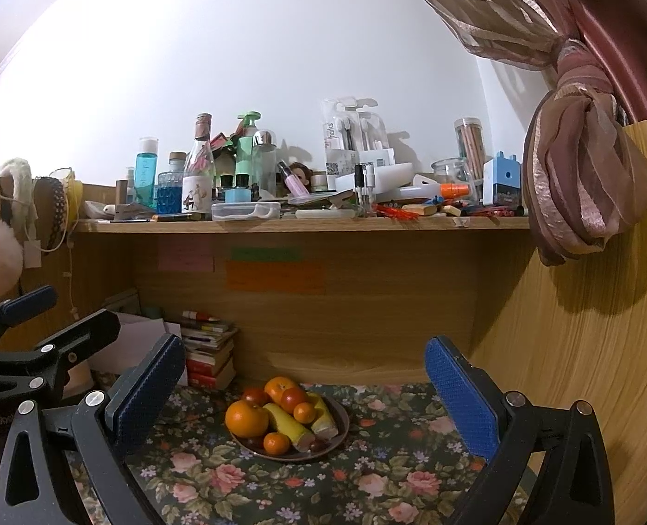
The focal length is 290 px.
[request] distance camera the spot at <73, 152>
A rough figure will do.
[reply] 58 cm
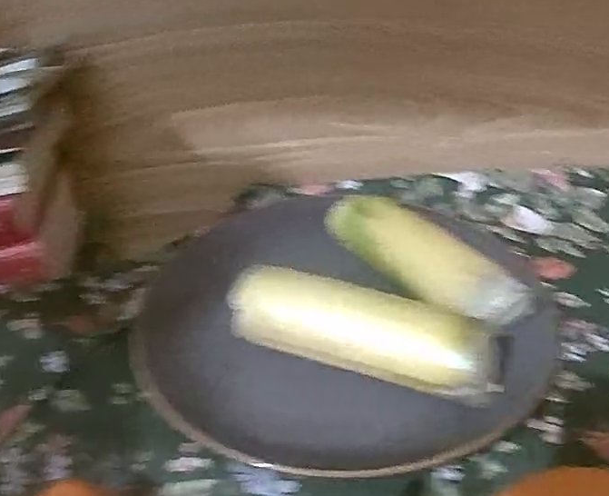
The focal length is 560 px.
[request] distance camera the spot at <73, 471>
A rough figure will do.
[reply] 20 cm
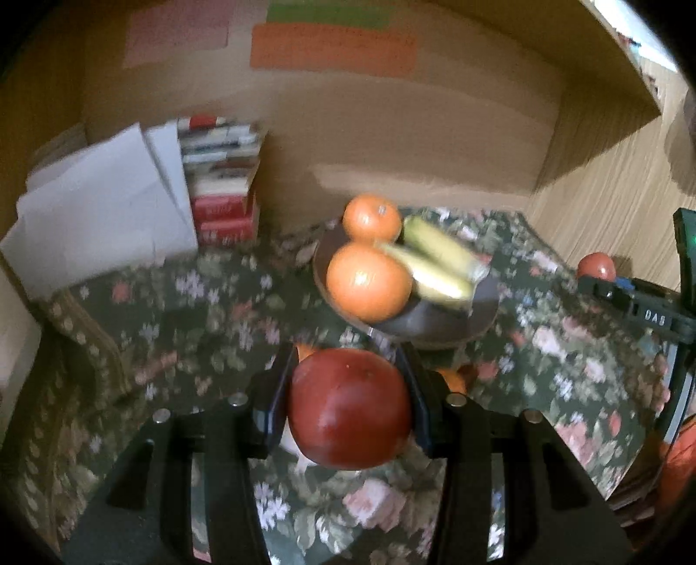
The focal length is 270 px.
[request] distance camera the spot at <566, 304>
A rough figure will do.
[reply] 28 cm
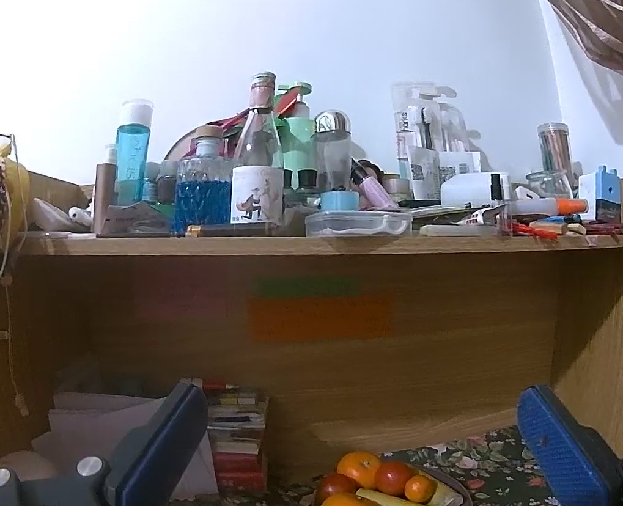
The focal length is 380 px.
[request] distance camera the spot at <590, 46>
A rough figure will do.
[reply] 33 cm
